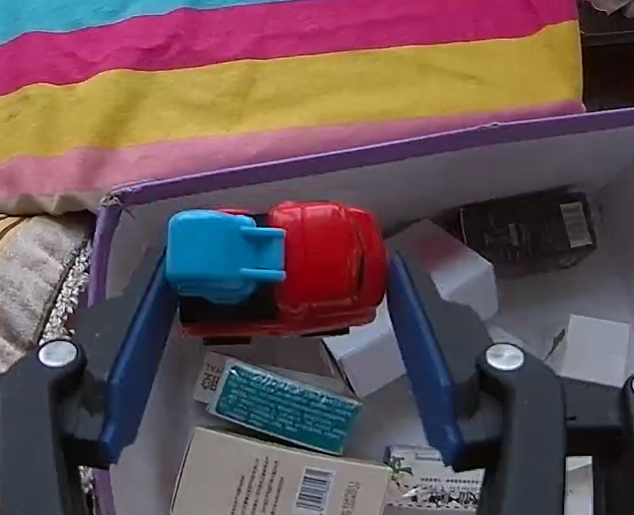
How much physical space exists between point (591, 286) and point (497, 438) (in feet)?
0.916

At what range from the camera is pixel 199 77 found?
0.789 feet

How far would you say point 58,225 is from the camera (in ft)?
0.728

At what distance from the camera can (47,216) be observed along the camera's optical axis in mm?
223

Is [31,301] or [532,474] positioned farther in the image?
[31,301]

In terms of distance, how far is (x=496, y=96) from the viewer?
0.236 meters

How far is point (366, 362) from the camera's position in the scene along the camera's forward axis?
0.793 ft

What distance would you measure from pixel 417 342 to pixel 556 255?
0.216m

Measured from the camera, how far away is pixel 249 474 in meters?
0.231

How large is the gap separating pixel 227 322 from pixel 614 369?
235mm

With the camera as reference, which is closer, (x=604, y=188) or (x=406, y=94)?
(x=406, y=94)

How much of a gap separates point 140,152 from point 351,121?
0.327 ft

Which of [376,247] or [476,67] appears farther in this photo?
[476,67]

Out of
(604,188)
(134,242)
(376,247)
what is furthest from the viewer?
(604,188)

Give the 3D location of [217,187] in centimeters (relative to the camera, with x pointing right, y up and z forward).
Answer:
(-4.3, 3.0, 21.9)

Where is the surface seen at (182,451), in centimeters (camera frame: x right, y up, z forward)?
(-6.7, -10.6, 25.3)

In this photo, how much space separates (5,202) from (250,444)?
6.55 inches

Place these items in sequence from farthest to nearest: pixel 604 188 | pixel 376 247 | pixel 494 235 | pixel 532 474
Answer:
1. pixel 604 188
2. pixel 494 235
3. pixel 376 247
4. pixel 532 474

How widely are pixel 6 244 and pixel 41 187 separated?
0.125ft

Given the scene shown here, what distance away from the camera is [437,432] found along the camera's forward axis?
0.265 ft

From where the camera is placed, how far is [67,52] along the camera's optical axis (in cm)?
24.6

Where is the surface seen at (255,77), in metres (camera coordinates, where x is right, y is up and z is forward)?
(-0.030, 0.088, 0.241)

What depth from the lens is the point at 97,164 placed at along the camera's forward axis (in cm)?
22.3
